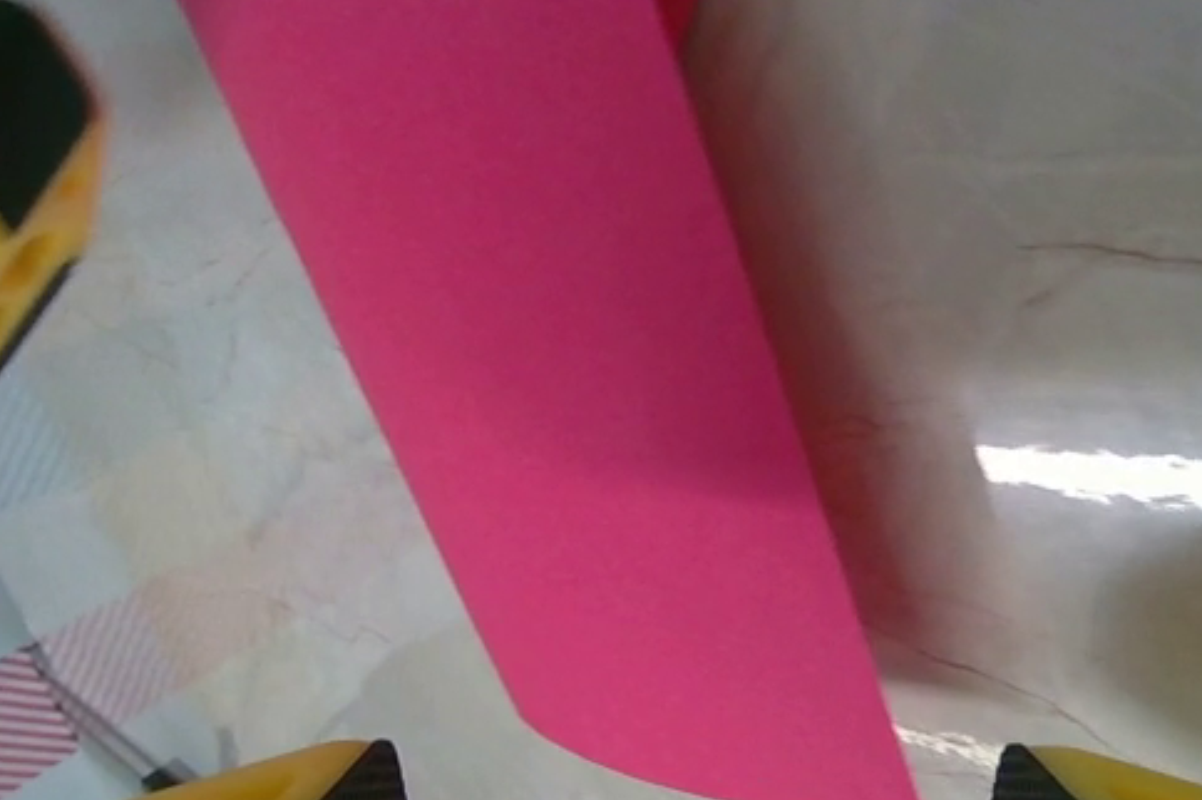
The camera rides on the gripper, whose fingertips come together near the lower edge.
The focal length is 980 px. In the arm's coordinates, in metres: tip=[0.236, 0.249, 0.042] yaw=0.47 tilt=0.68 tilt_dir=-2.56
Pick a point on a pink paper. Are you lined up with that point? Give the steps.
Pink paper: at (425, 13)
Where the gripper would land if lowered vertically: (867, 620)
Offset right in the image ≈ -0.063 m
Offset up in the image ≈ 0.062 m
Image right, in the arm's axes = (cos(yaw), sin(yaw)) = (cos(0.47), sin(0.47)) = (0.892, 0.453)
Image up, in the arm's axes = (-sin(yaw), cos(yaw)) = (-0.453, 0.892)
Move = offset right * image right + offset up * image up = -0.063 * (0.892, 0.453) + 0.062 * (-0.453, 0.892) = (-0.084, 0.027) m
Target = tip + move = (0.236, 0.249) + (-0.084, 0.027) = (0.152, 0.276) m
Distance to move = sqrt((-0.084)^2 + 0.027^2) = 0.088 m
Lined up (within 0.02 m)? 0.088 >= 0.02, so no
